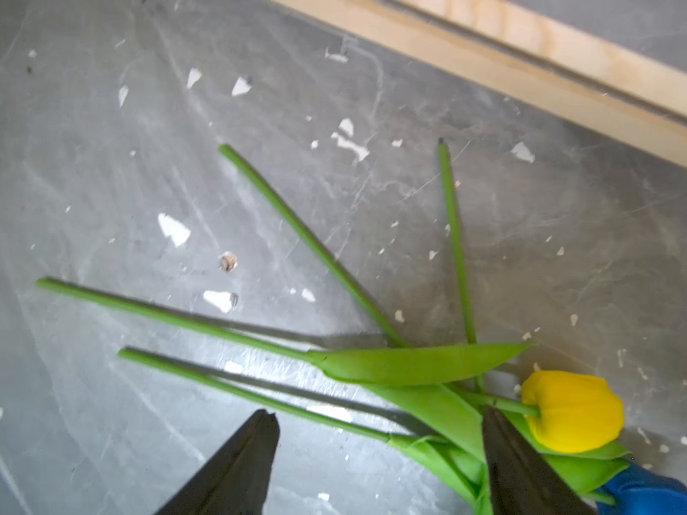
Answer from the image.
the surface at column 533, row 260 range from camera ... 15.8 cm
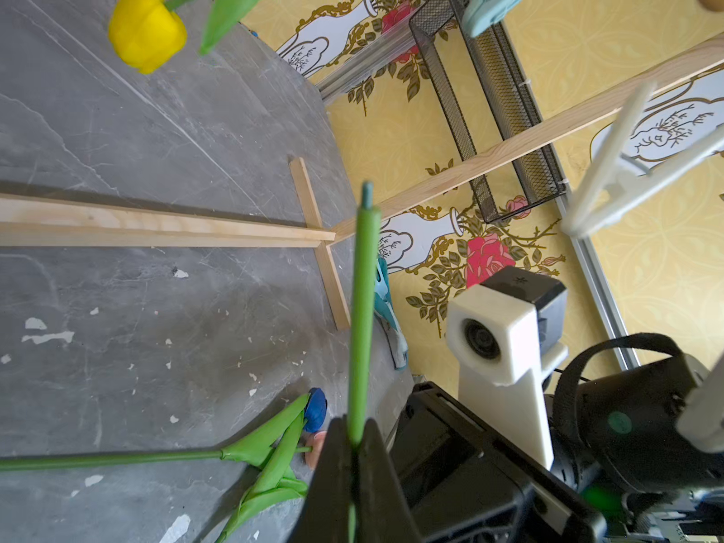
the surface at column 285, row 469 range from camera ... 28.5 cm
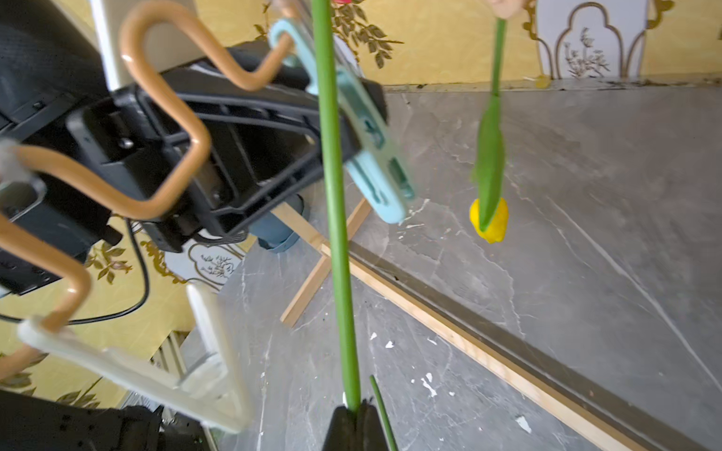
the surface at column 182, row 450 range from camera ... 45.6 cm
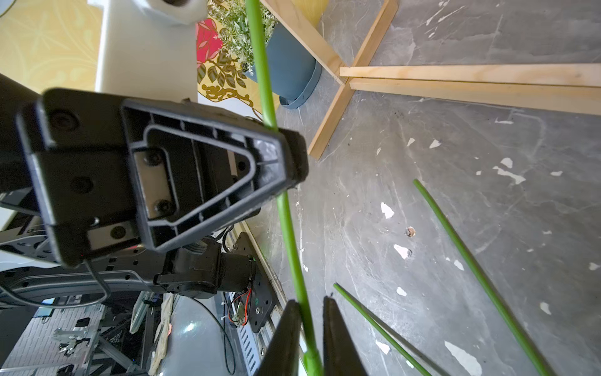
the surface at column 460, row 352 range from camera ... 17.2 cm
